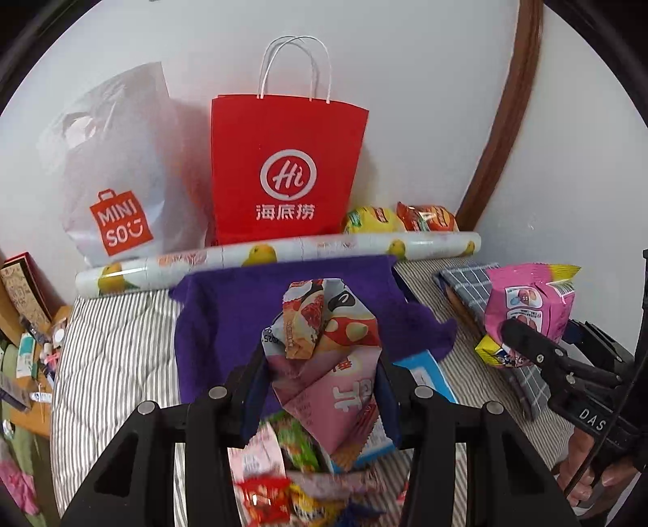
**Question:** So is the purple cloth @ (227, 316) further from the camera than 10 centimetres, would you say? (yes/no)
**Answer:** Yes

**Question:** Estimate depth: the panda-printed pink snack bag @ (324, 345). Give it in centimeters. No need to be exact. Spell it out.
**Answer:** Ten centimetres

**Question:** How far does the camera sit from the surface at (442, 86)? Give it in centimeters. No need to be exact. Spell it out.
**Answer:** Thirty-seven centimetres

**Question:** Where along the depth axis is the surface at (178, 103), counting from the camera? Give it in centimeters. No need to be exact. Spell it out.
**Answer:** Twenty-eight centimetres

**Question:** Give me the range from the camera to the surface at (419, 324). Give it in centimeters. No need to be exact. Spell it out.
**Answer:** Thirty-five centimetres

